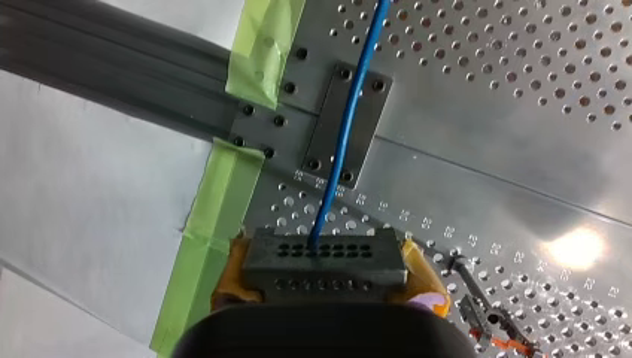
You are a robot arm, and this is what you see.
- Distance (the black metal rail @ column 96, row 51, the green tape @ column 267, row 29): 174 millimetres
